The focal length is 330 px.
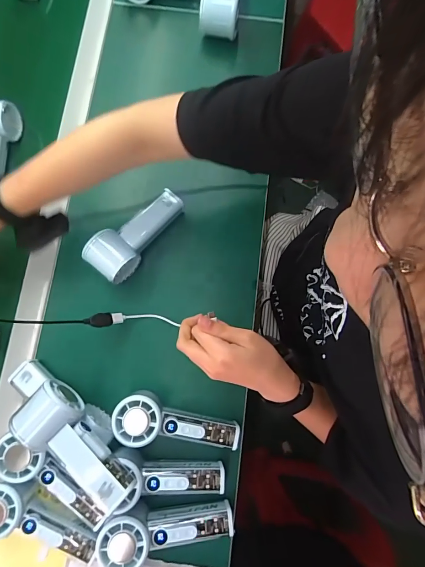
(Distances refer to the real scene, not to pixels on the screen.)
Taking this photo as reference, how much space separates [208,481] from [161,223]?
1.113 ft

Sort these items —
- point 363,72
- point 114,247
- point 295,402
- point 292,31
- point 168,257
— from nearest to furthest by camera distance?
point 363,72 < point 295,402 < point 114,247 < point 168,257 < point 292,31

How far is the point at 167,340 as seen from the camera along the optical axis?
47.8cm

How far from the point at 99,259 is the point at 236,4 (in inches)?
17.37

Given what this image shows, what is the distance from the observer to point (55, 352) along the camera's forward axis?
1.475 feet

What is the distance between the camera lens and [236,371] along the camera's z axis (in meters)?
0.34

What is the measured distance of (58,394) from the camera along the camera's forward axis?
0.36 meters

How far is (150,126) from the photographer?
0.34 metres

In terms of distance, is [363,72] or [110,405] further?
[110,405]

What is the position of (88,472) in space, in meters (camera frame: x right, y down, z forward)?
(-0.132, 0.201, 0.348)

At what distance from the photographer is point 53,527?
1.242ft

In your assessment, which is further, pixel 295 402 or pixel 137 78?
pixel 137 78

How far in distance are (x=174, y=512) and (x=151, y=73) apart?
0.79 m

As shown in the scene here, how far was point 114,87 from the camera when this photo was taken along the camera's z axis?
2.396 feet

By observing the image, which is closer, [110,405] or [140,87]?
[110,405]

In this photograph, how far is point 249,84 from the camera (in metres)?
0.30

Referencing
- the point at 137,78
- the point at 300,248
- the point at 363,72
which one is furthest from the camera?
the point at 137,78

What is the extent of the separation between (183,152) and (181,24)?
40.8 cm

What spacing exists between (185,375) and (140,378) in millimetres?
63

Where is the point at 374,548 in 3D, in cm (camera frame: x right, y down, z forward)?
(37.0, 60.5, 74.8)

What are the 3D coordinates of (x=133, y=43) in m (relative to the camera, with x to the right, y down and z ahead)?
(-0.155, -0.468, 0.638)

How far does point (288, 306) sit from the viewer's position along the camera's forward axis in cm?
57.0

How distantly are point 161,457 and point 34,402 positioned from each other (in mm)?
171
